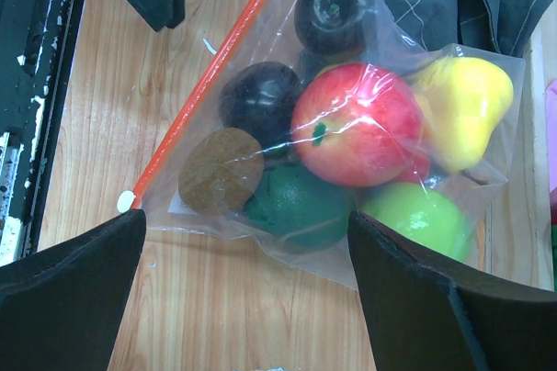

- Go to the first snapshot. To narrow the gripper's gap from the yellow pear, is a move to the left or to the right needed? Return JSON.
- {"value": "right"}
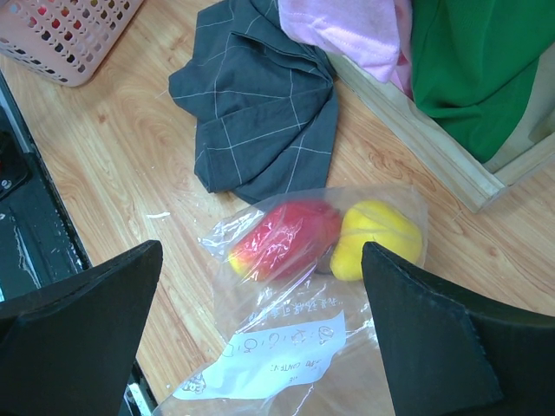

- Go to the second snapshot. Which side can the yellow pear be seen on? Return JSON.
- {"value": "right"}
